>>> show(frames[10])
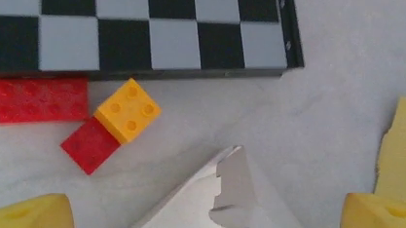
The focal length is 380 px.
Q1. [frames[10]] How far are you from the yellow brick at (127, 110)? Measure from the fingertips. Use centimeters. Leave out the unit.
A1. 17.6

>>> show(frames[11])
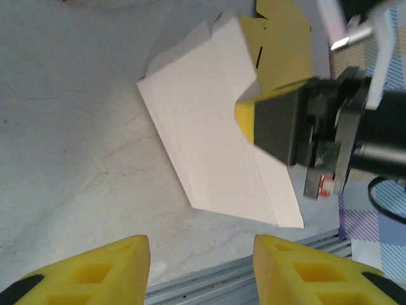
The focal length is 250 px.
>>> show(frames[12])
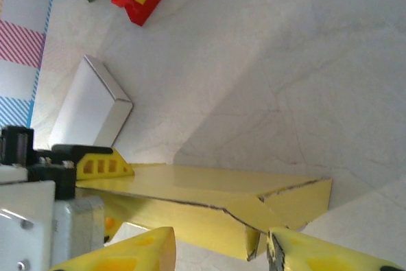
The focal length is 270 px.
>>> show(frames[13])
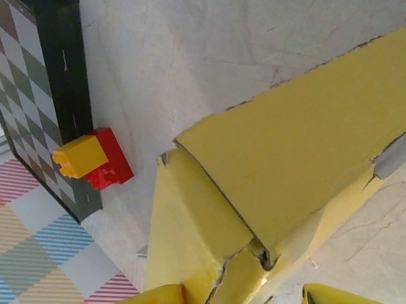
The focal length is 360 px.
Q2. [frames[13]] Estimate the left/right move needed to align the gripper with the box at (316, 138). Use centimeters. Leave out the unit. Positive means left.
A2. -1.7

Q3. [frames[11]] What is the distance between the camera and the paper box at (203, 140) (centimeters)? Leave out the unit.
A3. 28.0

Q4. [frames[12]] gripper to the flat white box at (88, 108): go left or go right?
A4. left

